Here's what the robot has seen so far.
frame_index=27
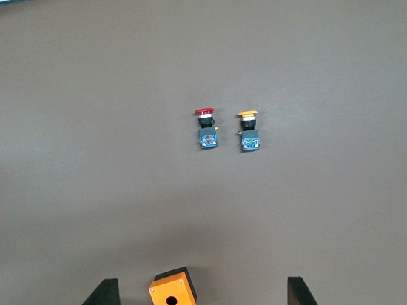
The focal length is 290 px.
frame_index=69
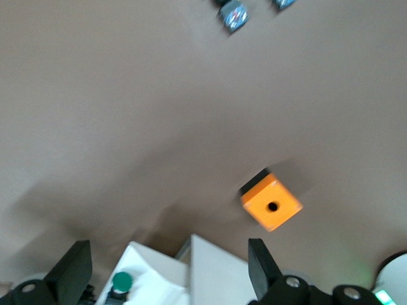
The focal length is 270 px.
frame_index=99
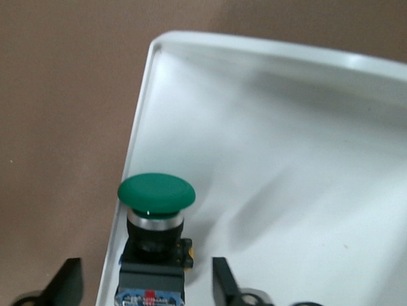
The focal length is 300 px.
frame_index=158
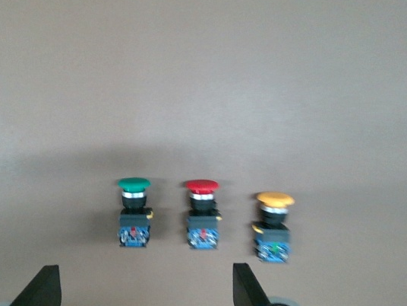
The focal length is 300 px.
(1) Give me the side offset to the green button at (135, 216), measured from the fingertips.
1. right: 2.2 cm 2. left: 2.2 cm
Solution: 2. left: 2.2 cm
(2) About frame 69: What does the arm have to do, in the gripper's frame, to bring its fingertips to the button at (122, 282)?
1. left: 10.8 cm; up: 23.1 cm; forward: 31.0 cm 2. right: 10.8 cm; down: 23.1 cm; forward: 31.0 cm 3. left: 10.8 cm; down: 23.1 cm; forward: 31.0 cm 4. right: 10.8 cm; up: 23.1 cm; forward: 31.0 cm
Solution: 3. left: 10.8 cm; down: 23.1 cm; forward: 31.0 cm
